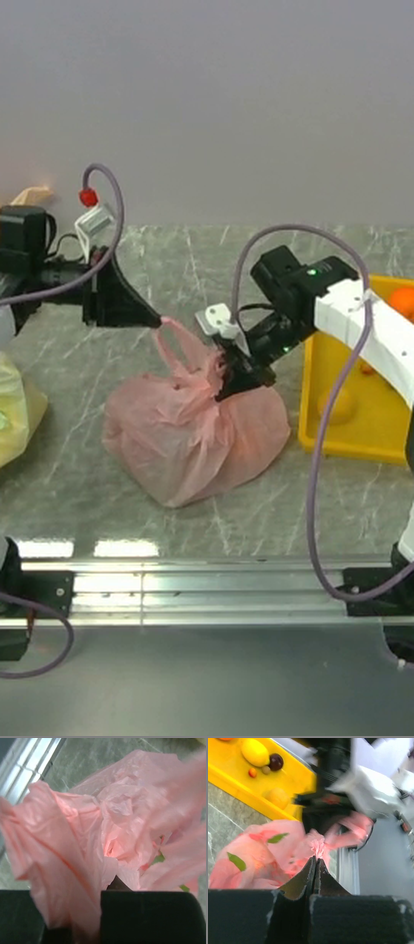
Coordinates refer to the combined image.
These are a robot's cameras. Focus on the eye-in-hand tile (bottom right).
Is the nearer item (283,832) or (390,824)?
(283,832)

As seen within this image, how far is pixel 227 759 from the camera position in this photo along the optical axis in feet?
1.608

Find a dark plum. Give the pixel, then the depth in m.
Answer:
[276,761], 0.540 m

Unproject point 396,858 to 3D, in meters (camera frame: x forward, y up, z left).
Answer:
(0.790, -0.083, -0.420)

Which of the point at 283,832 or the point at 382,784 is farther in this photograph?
the point at 283,832

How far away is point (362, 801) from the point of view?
0.165 meters

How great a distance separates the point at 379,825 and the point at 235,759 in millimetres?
671

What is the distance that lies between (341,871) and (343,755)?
392mm

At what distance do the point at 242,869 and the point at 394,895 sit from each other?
0.599m

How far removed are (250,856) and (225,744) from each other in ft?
1.312

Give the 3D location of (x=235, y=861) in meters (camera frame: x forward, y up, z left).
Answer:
(0.294, -0.034, 0.127)

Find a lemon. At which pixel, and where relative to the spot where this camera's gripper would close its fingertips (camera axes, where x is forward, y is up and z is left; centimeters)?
(256,751), offset (34.3, 27.5, 16.2)

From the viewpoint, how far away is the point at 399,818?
1.022m

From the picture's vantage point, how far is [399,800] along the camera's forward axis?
0.510ft

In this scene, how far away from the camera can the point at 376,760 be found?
0.730 metres

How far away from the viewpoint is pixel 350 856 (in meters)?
0.601

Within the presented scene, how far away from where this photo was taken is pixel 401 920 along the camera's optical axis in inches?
1.14

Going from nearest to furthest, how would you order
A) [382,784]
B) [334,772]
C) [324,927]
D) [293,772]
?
[324,927] < [382,784] < [334,772] < [293,772]

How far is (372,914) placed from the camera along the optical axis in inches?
1.19
